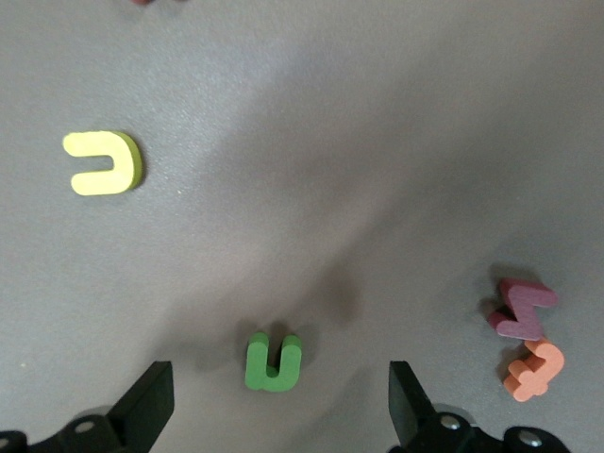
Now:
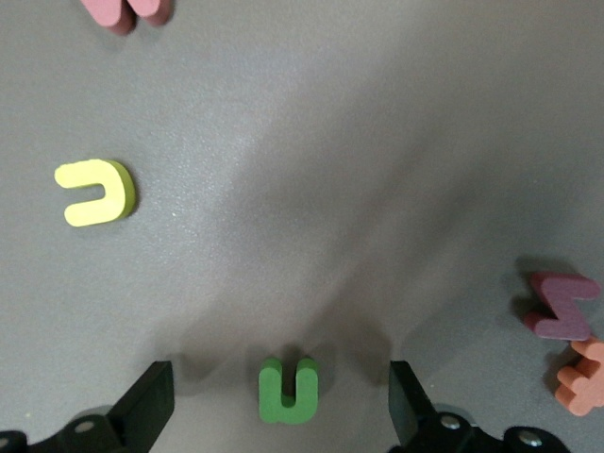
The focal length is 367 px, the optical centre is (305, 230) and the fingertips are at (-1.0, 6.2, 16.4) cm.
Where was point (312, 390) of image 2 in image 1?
[295, 364]
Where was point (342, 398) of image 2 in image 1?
[320, 372]
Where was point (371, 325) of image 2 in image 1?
[353, 311]
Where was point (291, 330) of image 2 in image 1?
[280, 309]
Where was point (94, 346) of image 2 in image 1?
[93, 310]
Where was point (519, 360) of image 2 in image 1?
[479, 351]
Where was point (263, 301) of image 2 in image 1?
[257, 281]
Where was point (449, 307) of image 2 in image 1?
[426, 301]
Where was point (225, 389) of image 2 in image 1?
[214, 357]
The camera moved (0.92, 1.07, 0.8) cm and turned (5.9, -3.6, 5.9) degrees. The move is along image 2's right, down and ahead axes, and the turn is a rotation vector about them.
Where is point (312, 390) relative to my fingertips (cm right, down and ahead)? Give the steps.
Same point in image 1: (295, 364)
Lens distortion: small
Without the rotation = (295, 364) rotated by (-5.9, 3.6, -5.9) degrees = (335, 408)
Parallax in x = 335 − 312 = 23 px
Pixels from centre = 335 − 305 = 30 px
Depth = (focal length × move right − pixels from centre × move ahead) / parallax = (367 × 0.92 − 30 × 0.8) / 23 = (337.64 − 24) / 23 = 313.64 / 23 = 13.6 cm
Right of the camera = (x − centre x) × depth / focal length = (312 − 305) × 13.6 / 367 = 0.3 cm
Down from the camera = (y − centre y) × depth / focal length = (390 − 230) × 13.6 / 367 = 5.9 cm
Offset = (right, down, depth) − fingertips = (0.3, 5.9, 13.6) − (-1.0, 6.2, 16.4) = (1.3, -0.3, -2.8) cm
Is that point where the fingertips would close? maybe
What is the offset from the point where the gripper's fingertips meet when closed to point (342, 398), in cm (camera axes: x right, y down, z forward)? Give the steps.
Same point in image 1: (320, 372)
Lens distortion: small
Without the rotation = (320, 372) rotated by (-5.9, 3.6, -5.9) degrees = (362, 415)
Parallax in x = 362 − 342 = 20 px
Pixels from centre = 362 − 305 = 57 px
Depth = (focal length × move right − pixels from centre × move ahead) / parallax = (367 × 0.92 − 57 × 0.8) / 20 = (337.64 − 45.6) / 20 = 292.04 / 20 = 14.6 cm
Right of the camera = (x − centre x) × depth / focal length = (342 − 305) × 14.6 / 367 = 1.5 cm
Down from the camera = (y − centre y) × depth / focal length = (398 − 230) × 14.6 / 367 = 6.7 cm
Offset = (right, down, depth) − fingertips = (1.5, 6.7, 14.6) − (-1.0, 6.2, 16.4) = (2.5, 0.5, -1.8) cm
Is that point where the fingertips would close? maybe
